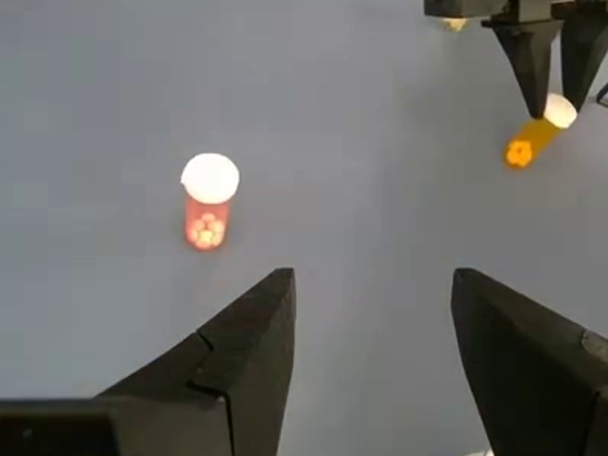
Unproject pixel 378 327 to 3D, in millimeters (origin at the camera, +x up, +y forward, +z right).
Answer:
(-59, 296, 44)

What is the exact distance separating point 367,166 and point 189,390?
312 millimetres

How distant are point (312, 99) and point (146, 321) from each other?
20.6 centimetres

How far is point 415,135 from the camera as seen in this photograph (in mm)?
387

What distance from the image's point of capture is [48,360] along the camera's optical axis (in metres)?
0.25

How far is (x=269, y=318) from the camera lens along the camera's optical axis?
81 mm

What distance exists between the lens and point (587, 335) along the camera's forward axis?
0.242 feet

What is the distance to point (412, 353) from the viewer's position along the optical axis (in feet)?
0.96

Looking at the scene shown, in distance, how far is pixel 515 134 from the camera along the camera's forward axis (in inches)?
16.32

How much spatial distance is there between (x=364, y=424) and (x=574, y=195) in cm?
26.0

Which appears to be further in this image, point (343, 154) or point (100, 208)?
point (343, 154)

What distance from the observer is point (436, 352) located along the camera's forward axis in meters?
0.29

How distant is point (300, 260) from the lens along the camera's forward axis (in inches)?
12.14

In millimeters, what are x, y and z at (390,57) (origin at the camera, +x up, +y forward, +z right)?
(150, 433, 77)

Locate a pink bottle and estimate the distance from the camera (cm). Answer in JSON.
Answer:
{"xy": [208, 201], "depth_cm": 25.0}

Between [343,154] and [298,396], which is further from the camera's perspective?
[343,154]

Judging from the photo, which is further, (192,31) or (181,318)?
(192,31)

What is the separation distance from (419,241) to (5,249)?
243mm
